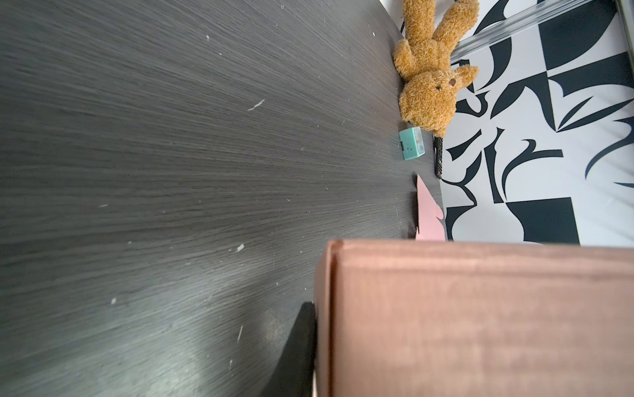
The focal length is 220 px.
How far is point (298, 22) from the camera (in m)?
0.261
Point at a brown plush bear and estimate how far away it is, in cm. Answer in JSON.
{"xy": [421, 53], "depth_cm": 51.4}
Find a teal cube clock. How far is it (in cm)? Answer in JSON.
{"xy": [410, 135], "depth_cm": 46.6}
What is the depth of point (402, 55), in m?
0.488
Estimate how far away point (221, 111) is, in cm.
17.4
